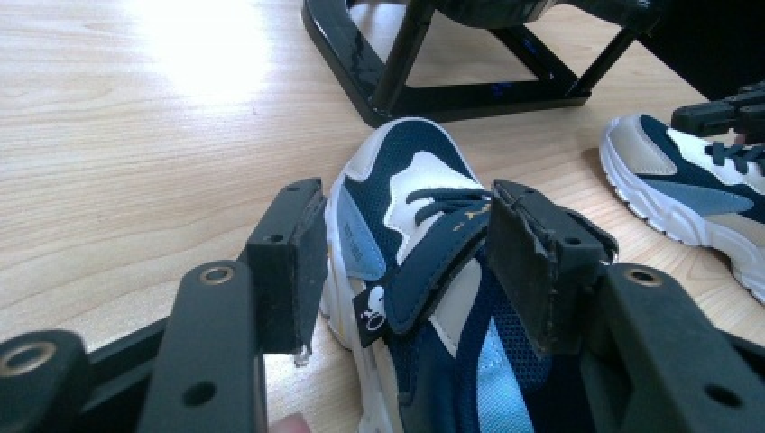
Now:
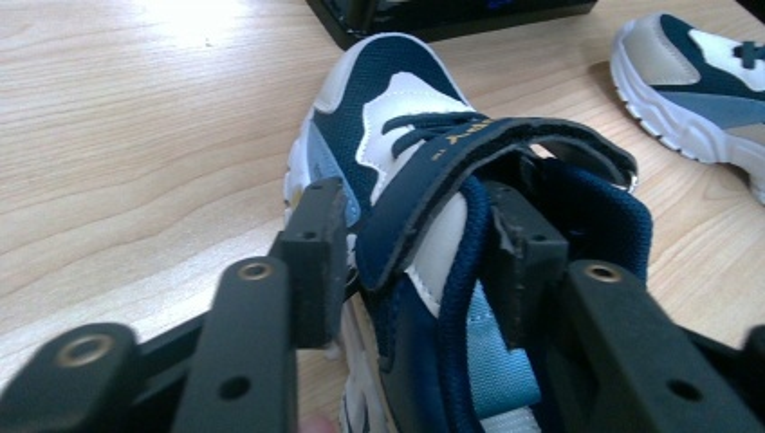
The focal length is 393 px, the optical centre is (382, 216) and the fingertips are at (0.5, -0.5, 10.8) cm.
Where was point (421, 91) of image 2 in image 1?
[438, 168]
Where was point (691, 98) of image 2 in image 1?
[671, 187]
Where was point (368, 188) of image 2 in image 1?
[394, 248]
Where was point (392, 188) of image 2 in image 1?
[417, 251]
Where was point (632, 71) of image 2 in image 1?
[618, 160]
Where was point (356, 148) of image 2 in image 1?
[383, 214]
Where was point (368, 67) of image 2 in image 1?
[395, 145]
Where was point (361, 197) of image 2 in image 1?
[388, 255]
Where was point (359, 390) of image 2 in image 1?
[374, 428]
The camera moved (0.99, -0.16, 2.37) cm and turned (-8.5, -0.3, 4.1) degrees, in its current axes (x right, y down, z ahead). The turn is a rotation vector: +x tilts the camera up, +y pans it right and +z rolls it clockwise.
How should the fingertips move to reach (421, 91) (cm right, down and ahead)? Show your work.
Match in image 1: (438, 168)
Lens distortion: small
Corrected for the turn = (438, 168) rotated by (8.5, 0.3, -4.1) degrees = (436, 103)
Parallax in x = 436 - 421 = 15 px
Pixels from centre = 436 - 382 = 54 px
Depth = (focal length · move right - pixels from centre · move ahead) / parallax = (393 · 0.99 - 54 · 2.37) / 15 = (389.07 - 127.98) / 15 = 261.09 / 15 = 17.4 cm
Right of the camera = (x - centre x) · depth / focal length = (421 - 382) · 17.4 / 393 = 1.7 cm
Down from the camera = (y - centre y) · depth / focal length = (91 - 216) · 17.4 / 393 = -5.5 cm
From the fingertips = (right, down, depth) - fingertips = (1.7, -5.5, 17.4) - (0.5, -0.5, 10.8) = (1.2, -5.0, 6.6) cm
Would closing now pinch that exact spot? no
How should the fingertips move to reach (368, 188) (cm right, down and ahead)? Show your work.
Match in image 1: (394, 248)
Lens distortion: small
Corrected for the turn = (394, 248) rotated by (8.5, 0.3, -4.1) degrees = (396, 189)
Parallax in x = 396 - 368 = 28 px
Pixels from centre = 396 - 382 = 14 px
Depth = (focal length · move right - pixels from centre · move ahead) / parallax = (393 · 0.99 - 14 · 2.37) / 28 = (389.07 - 33.18) / 28 = 355.89 / 28 = 12.7 cm
Right of the camera = (x - centre x) · depth / focal length = (368 - 382) · 12.7 / 393 = -0.5 cm
Down from the camera = (y - centre y) · depth / focal length = (188 - 216) · 12.7 / 393 = -0.9 cm
From the fingertips = (right, down, depth) - fingertips = (-0.5, -0.9, 12.7) - (0.5, -0.5, 10.8) = (-1.0, -0.4, 1.9) cm
Would closing now pinch that exact spot? no
